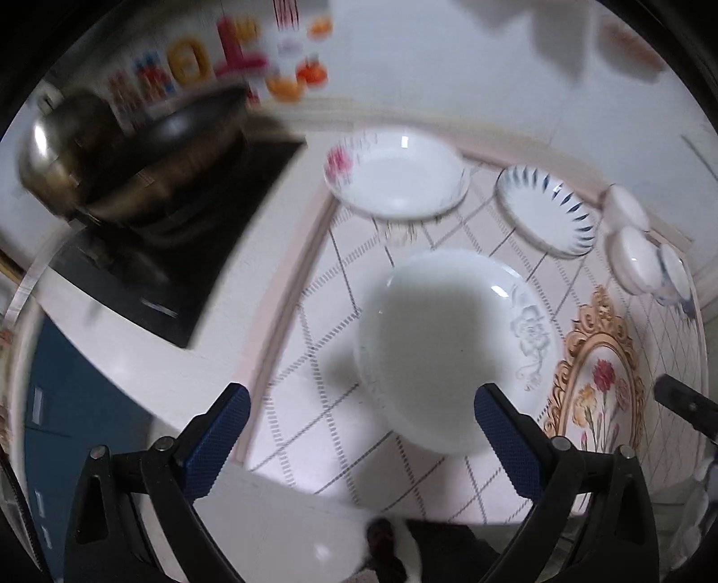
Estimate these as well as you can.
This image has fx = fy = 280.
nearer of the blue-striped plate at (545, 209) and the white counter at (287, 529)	The blue-striped plate
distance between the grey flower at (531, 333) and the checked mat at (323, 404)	25 centimeters
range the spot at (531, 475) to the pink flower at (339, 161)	43 centimeters
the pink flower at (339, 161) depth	38 centimeters
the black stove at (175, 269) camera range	33 centimeters
